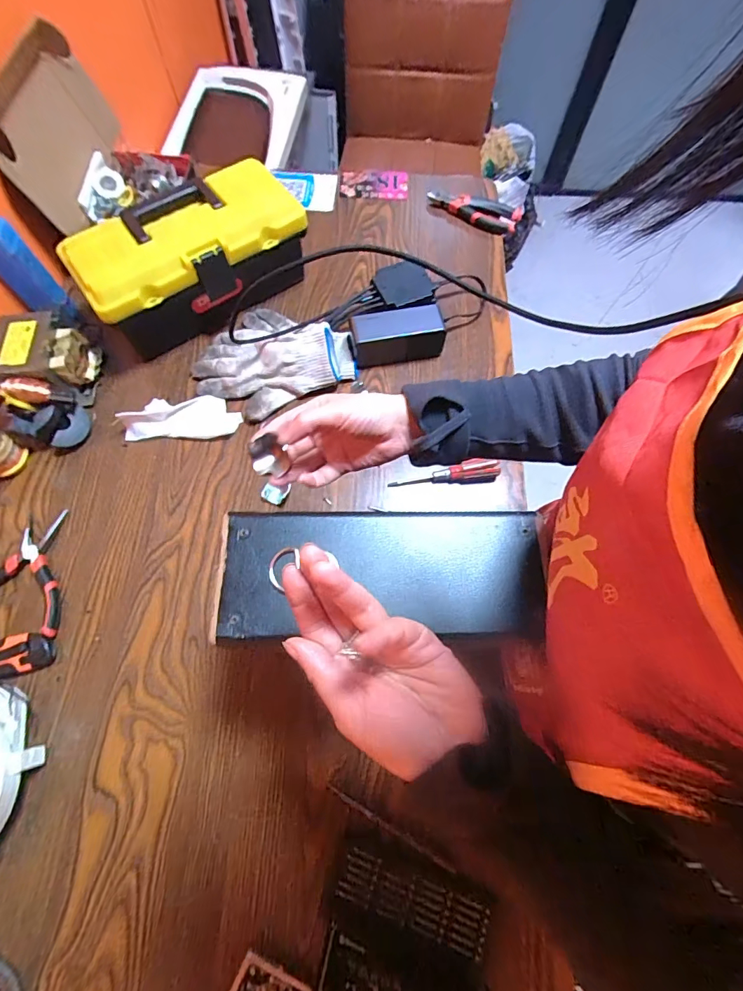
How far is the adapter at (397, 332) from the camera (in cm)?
59.9
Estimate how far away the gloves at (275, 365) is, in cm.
59.4
